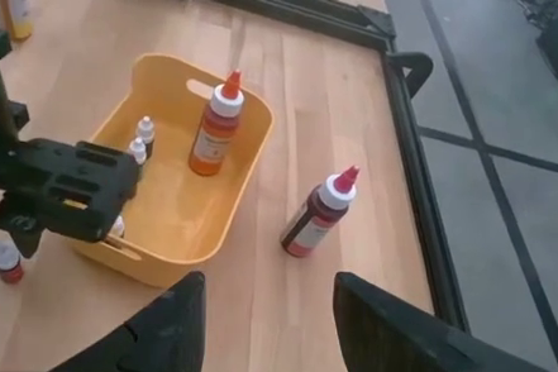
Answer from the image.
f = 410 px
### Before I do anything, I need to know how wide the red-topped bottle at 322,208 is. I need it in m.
approx. 0.031 meters

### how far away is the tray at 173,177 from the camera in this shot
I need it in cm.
approx. 41.5 centimeters

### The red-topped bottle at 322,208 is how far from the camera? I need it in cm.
approx. 35.0 centimeters

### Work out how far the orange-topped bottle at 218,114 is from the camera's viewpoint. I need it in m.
approx. 0.365 meters

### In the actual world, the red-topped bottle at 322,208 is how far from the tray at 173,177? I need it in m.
approx. 0.152 meters

